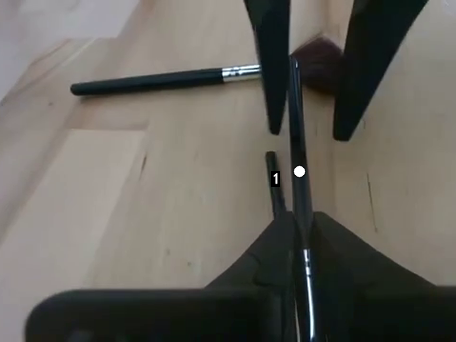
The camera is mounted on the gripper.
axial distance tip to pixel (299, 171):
25 millimeters
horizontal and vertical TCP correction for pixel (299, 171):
left by 0 millimeters / up by 11 millimeters
